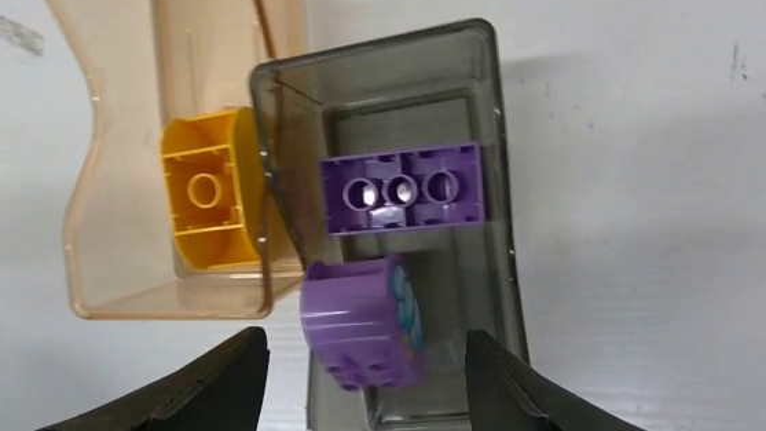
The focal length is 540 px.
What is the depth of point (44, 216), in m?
0.270
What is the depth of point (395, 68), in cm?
19.0
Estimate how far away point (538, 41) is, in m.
0.217
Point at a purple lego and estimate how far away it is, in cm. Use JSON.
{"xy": [377, 193], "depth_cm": 20.6}
